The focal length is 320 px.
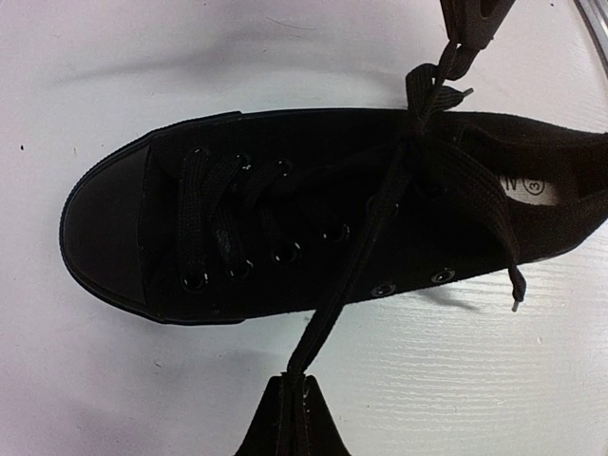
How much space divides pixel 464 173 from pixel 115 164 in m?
0.12

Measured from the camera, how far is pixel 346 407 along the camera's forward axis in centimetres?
12.8

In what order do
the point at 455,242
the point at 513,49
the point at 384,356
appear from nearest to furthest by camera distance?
1. the point at 455,242
2. the point at 384,356
3. the point at 513,49

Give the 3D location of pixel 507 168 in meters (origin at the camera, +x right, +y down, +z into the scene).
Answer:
(0.079, -0.020, 0.102)

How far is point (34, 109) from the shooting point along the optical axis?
0.19m

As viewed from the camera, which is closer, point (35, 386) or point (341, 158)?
point (341, 158)

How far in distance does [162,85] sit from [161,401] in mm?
178

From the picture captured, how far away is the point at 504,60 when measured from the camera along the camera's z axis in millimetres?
160

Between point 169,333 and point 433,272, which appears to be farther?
point 169,333

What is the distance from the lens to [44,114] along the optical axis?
184 millimetres

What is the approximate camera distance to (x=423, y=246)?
9.6 centimetres

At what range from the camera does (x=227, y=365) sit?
13.7 centimetres

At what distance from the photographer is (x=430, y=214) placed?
0.09m

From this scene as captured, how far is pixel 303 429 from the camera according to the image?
6.3 centimetres

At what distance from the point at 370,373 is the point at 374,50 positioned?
0.17 metres

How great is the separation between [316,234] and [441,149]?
45mm

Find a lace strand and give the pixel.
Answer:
(342,294)

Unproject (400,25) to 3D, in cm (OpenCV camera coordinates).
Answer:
(6.6, -12.4, 17.0)
